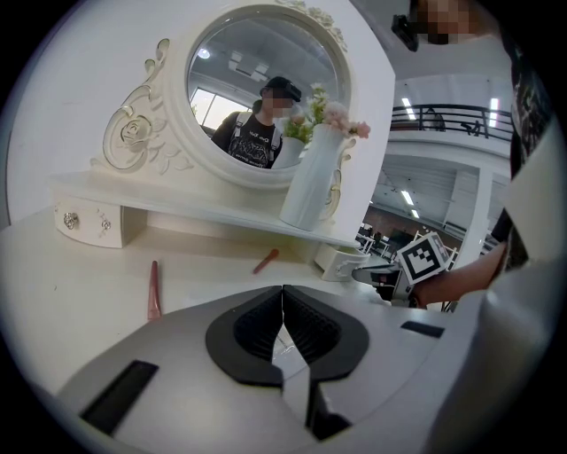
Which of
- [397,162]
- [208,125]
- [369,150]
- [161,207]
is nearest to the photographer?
[161,207]

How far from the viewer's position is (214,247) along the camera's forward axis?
25.8cm

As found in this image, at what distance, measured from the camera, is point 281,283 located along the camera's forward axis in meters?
0.23

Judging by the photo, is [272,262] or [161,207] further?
[272,262]

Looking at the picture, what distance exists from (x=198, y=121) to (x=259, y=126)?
0.470 ft

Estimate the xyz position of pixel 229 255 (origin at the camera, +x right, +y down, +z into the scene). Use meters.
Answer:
(-0.105, 0.062, 0.253)

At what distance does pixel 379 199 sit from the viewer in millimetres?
3787

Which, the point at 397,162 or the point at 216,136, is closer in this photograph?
the point at 216,136

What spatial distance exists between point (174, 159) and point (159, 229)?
0.15 meters

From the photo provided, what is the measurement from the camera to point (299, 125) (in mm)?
356

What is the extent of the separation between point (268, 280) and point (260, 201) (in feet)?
0.61

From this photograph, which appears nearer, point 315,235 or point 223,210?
point 223,210

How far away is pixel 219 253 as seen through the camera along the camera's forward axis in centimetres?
24.7

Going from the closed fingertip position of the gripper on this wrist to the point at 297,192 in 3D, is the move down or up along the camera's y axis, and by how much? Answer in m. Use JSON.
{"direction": "up", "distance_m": 0.121}

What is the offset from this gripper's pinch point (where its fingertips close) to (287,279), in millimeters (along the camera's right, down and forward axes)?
(2, 53, 137)

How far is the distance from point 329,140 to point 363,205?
0.46 meters

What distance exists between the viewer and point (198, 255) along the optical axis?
0.696 ft

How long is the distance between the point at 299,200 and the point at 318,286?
0.18m

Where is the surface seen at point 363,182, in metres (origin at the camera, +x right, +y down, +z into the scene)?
(0.360, -0.189, 0.525)

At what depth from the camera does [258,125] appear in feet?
0.94

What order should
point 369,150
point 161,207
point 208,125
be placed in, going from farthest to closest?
point 369,150 → point 208,125 → point 161,207

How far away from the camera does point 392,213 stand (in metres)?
4.01

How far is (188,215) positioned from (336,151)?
1.006 feet

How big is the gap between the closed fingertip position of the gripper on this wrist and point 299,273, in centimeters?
18.5

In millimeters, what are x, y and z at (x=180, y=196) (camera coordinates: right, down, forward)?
(-183, -51, 204)

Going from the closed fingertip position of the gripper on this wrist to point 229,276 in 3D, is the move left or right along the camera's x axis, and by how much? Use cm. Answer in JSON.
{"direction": "left", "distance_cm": 9.2}

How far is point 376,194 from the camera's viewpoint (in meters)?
3.73
